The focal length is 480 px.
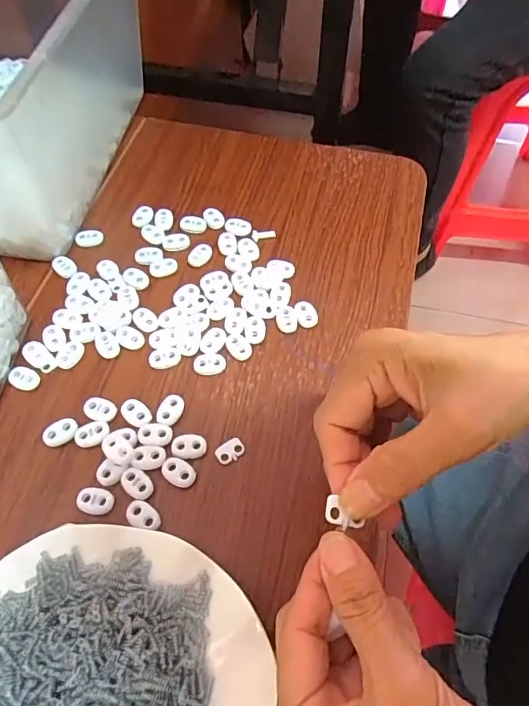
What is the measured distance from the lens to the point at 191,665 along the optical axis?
246 mm

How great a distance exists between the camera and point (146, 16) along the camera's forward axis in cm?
146.3

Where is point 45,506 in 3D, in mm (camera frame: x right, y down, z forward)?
(-139, 97, 304)

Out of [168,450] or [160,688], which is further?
[168,450]

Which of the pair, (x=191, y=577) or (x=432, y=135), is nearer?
(x=191, y=577)

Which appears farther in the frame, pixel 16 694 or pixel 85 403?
pixel 85 403

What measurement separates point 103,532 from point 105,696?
0.251 feet

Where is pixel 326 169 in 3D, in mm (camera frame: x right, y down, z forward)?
(59, -175, 457)

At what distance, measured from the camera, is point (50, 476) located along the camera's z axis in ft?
1.03

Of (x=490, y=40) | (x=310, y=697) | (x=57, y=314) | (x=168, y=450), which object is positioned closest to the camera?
(x=310, y=697)

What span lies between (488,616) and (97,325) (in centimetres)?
36.6

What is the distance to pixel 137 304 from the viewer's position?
372 mm

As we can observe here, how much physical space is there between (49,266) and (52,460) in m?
0.17

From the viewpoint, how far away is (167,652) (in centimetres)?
24.7

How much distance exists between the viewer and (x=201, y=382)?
0.34 meters

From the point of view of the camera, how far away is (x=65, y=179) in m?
0.41

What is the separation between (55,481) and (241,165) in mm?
318

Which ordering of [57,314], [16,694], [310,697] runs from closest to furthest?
[310,697] < [16,694] < [57,314]

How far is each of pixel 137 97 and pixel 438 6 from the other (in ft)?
4.36

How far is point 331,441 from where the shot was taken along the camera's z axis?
0.22 m

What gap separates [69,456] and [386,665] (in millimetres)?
232

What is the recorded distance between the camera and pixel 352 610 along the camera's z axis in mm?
184

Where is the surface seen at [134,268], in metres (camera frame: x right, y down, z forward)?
(-0.105, -0.068, 0.388)
